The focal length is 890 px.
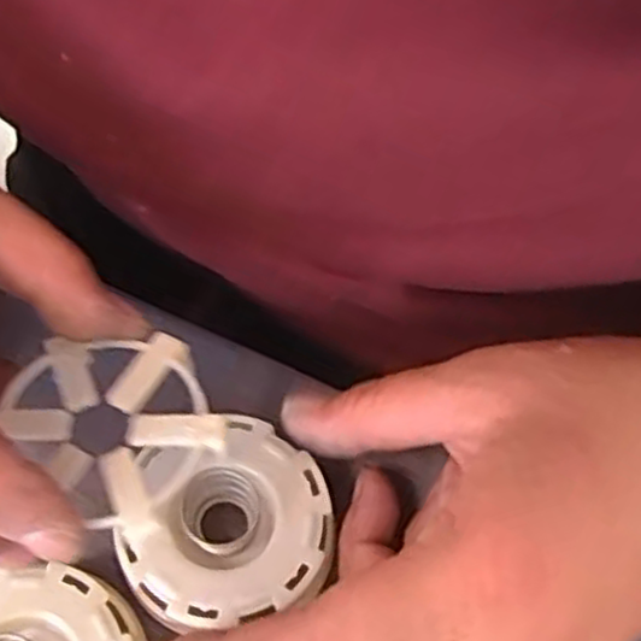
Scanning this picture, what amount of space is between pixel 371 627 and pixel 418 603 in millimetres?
12

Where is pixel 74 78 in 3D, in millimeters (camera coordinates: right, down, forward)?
(-67, -65, 241)

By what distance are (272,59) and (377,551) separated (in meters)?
0.139

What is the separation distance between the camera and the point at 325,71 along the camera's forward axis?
19.5cm

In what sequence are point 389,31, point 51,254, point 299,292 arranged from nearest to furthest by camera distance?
1. point 389,31
2. point 51,254
3. point 299,292

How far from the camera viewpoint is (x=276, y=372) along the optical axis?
0.990 feet

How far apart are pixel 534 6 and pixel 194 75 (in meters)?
0.075

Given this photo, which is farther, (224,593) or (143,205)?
(143,205)

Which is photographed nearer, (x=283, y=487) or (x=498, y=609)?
(x=498, y=609)

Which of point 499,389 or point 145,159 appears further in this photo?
point 145,159

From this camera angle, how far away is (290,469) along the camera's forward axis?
0.267 metres

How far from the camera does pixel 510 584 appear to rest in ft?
0.651

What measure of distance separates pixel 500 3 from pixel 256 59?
52mm

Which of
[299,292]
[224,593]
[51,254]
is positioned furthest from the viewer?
[299,292]

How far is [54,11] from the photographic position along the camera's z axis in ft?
0.736

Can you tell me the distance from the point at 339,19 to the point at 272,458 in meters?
0.131

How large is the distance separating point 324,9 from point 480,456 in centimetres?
10.9

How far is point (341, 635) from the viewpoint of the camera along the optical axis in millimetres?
201

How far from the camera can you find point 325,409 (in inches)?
10.10

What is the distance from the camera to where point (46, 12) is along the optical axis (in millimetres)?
227

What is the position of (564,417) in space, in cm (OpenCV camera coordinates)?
(5.8, 2.3, 21.6)

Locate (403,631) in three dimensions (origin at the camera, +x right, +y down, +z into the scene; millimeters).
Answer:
(19, 72, 201)

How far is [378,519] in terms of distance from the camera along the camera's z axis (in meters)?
0.263
